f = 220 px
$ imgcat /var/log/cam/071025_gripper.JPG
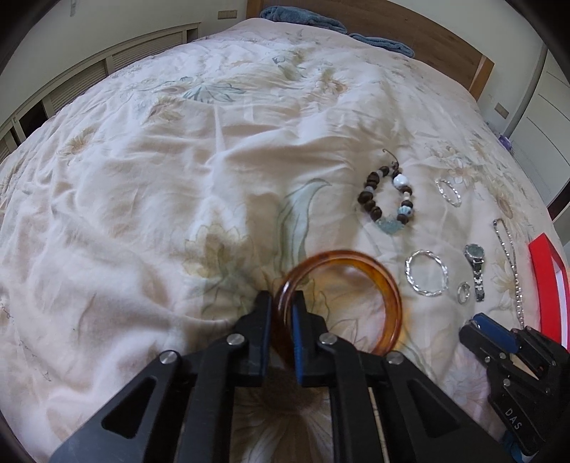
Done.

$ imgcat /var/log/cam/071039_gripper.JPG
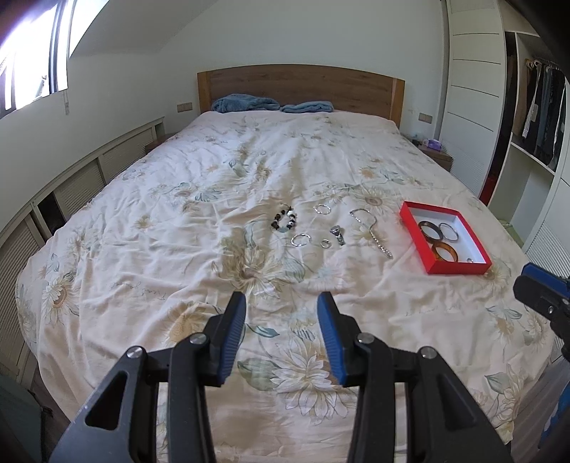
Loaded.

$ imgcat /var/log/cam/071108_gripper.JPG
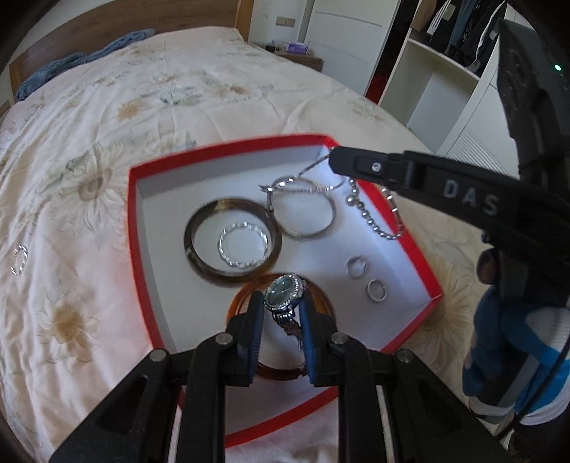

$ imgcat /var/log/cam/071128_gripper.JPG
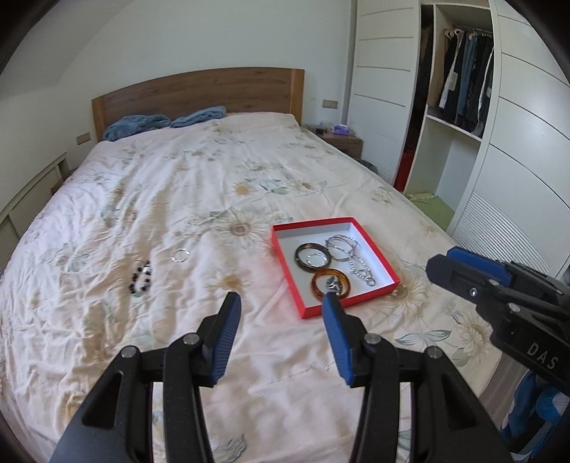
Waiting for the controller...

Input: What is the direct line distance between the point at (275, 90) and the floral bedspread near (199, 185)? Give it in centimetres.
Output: around 142.2 cm
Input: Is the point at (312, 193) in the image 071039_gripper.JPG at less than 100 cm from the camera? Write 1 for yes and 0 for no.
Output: 1
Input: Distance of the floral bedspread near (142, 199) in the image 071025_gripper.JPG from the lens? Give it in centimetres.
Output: around 12.1 cm
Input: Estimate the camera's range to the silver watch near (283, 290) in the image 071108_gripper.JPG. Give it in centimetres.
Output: around 11.6 cm
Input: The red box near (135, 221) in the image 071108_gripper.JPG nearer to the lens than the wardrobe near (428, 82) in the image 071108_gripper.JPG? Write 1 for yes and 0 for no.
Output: 1
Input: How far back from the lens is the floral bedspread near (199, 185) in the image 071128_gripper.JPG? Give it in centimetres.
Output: around 67.4 cm
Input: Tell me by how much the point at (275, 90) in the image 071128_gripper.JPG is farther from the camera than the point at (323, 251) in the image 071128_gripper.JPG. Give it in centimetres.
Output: around 109.2 cm
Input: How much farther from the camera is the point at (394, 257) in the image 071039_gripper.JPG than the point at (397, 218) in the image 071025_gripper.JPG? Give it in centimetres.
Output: 24.5 cm
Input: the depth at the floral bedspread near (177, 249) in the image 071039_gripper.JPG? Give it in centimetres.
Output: around 39.3 cm
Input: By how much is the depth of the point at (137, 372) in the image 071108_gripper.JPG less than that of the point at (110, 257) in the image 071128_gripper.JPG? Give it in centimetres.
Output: 34.9 cm
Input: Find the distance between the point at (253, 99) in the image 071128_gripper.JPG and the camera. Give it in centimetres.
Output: around 155.4 cm
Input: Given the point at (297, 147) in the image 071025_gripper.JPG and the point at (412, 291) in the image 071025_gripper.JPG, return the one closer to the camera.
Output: the point at (412, 291) in the image 071025_gripper.JPG
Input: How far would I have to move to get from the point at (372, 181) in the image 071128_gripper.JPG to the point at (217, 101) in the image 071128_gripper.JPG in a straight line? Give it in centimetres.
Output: around 143.9 cm
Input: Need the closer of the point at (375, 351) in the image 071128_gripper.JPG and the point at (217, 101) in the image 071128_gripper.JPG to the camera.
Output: the point at (375, 351) in the image 071128_gripper.JPG
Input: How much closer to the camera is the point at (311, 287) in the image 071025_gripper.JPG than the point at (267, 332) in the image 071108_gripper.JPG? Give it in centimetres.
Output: 2.2 cm
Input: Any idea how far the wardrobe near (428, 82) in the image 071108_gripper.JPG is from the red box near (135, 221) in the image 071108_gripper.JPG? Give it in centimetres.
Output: around 189.7 cm
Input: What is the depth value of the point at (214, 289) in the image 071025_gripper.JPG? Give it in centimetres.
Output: around 9.2 cm
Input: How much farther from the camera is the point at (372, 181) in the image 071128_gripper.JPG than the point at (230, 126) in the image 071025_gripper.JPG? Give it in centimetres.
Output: 59.4 cm
